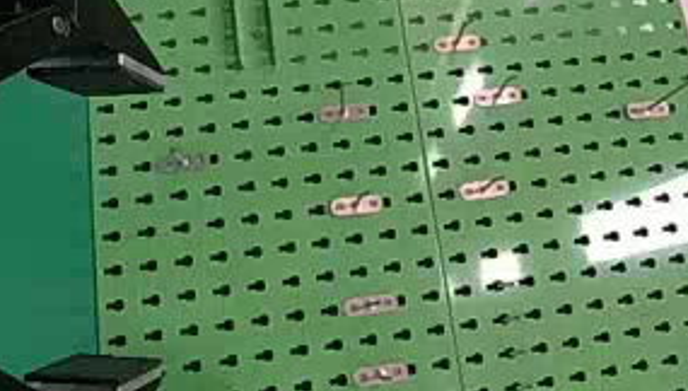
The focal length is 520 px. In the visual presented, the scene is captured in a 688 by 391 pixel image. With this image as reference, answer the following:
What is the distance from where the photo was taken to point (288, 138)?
0.82 metres

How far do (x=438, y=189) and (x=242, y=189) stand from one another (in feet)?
0.98

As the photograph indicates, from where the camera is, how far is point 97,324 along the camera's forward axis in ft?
2.45

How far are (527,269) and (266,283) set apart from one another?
1.281 feet

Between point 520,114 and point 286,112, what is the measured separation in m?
0.37

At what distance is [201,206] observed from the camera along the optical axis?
31.20 inches

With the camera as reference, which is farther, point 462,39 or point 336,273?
point 462,39

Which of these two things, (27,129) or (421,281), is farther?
(421,281)

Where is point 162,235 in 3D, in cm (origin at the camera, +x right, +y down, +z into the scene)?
(-26.2, 5.9, 78.2)

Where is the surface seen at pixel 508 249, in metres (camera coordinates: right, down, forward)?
(0.251, 0.083, 0.774)

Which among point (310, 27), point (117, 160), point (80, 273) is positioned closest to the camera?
point (80, 273)

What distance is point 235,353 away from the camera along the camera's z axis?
74.0 centimetres

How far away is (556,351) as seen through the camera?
73.7 cm

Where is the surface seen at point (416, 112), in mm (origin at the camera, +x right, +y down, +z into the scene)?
(116, -131, 827)

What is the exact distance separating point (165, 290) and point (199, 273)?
0.05 metres

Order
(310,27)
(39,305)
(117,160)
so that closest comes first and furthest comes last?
(39,305)
(117,160)
(310,27)

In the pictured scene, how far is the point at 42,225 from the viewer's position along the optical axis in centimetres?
64.9

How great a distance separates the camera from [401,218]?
2.579 feet

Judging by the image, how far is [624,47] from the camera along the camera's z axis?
859 mm

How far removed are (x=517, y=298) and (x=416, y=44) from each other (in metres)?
0.43

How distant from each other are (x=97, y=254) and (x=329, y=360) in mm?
366

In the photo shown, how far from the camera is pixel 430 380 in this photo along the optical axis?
0.73m

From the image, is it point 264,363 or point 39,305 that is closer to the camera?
point 39,305
